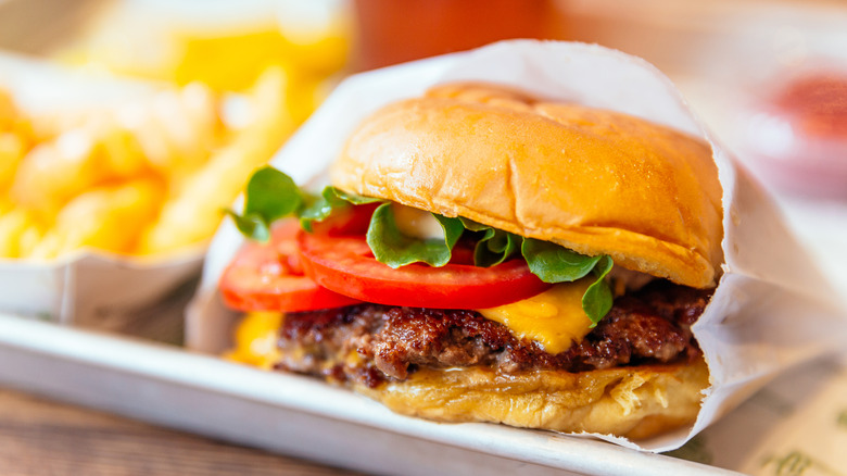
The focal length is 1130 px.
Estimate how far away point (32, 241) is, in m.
0.357
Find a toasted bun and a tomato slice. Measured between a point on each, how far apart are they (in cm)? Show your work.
Toasted bun: at (546, 175), depth ≈ 27.2 cm
Tomato slice: at (413, 278), depth ≈ 28.2 cm
Offset across the image ≈ 4.1 cm
Depth offset = 28.2 − 27.2 = 1.0 cm
Straight-line distance = √(offset across the image² + depth offset²) = √(4.1² + 1.0²) = 4.2 cm
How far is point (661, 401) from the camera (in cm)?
28.5
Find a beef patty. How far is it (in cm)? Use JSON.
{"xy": [485, 339], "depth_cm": 28.2}
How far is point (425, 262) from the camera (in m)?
0.286
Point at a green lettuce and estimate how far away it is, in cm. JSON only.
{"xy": [430, 251], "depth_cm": 28.9}
